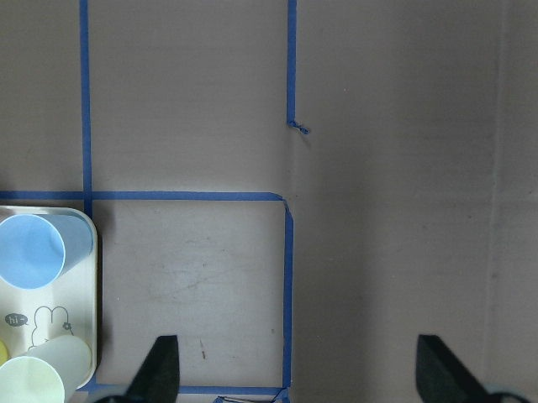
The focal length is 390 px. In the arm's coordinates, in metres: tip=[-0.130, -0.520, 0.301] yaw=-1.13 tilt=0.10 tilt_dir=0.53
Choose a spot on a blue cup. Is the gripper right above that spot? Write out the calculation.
Blue cup: at (29, 251)
Where the gripper would land: (286, 247)
Gap right in the image ≈ -0.286 m
Gap up in the image ≈ 0.006 m
Image right, in the arm's axes = (cos(yaw), sin(yaw)) = (cos(-1.13), sin(-1.13)) = (0.427, -0.904)
Image up, in the arm's axes = (-sin(yaw), cos(yaw)) = (0.904, 0.427)
Move = gap right × image right + gap up × image up = -0.286 × (0.427, -0.904) + 0.006 × (0.904, 0.427) = (-0.117, 0.261) m
Goal = tip + move = (-0.130, -0.520) + (-0.117, 0.261) = (-0.247, -0.259) m
Length of the move = √((-0.117)² + 0.261²) = 0.286 m
Lined up (within 0.02 m)? 0.286 ≥ 0.02, so no
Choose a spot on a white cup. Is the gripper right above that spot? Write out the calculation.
White cup: at (34, 381)
Where the gripper would land: (286, 247)
Gap right in the image ≈ -0.291 m
Gap up in the image ≈ -0.145 m
Image right, in the arm's axes = (cos(yaw), sin(yaw)) = (cos(-1.13), sin(-1.13)) = (0.427, -0.904)
Image up, in the arm's axes = (-sin(yaw), cos(yaw)) = (0.904, 0.427)
Move = gap right × image right + gap up × image up = -0.291 × (0.427, -0.904) + (-0.145) × (0.904, 0.427) = (-0.255, 0.201) m
Goal = tip + move = (-0.130, -0.520) + (-0.255, 0.201) = (-0.385, -0.319) m
Length of the move = √((-0.255)² + 0.201²) = 0.325 m
Lined up (within 0.02 m)? 0.325 ≥ 0.02, so no
